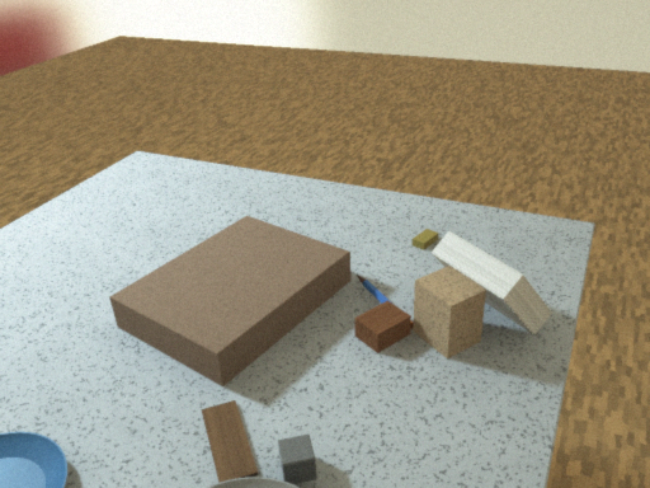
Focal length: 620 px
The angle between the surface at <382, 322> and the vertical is 89°.
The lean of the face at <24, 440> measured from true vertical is 58°.
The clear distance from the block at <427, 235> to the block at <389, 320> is 0.163 metres.
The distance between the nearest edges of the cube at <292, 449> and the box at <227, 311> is 0.118 metres.
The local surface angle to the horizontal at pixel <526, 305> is 90°.
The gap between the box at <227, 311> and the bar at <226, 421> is 0.028 metres.
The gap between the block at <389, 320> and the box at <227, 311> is 0.068 metres.
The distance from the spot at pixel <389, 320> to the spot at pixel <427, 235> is 0.222 metres.
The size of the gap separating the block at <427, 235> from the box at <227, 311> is 0.122 metres.
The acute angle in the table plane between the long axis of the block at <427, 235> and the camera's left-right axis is 48°.
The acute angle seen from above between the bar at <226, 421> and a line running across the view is 71°.
